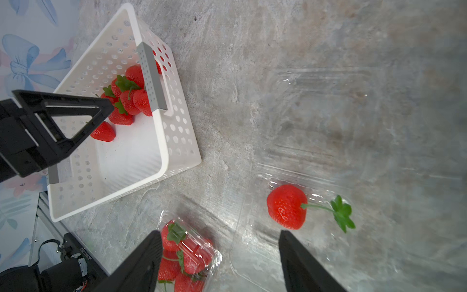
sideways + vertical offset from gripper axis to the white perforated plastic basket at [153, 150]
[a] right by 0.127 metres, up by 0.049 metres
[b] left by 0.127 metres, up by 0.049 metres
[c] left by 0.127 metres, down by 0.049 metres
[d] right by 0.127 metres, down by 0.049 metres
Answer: [c]
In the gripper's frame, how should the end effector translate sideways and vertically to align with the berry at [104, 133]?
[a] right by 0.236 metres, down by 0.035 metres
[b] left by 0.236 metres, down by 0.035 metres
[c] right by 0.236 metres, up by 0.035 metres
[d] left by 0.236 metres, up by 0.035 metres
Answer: [b]
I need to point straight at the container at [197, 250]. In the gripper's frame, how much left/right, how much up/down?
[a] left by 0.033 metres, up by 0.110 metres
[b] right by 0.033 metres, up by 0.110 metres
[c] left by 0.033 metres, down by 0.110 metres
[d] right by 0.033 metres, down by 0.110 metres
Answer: [c]
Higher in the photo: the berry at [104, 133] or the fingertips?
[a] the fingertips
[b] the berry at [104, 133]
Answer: [b]
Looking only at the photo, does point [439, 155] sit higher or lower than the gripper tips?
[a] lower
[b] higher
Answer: [b]
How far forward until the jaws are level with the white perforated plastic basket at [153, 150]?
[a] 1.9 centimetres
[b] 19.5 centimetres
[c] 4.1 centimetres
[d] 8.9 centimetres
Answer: [b]
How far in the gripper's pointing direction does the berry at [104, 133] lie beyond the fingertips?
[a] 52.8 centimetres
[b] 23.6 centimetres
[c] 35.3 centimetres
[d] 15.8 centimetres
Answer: [b]
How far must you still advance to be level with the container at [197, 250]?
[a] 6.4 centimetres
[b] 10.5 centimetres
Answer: [a]
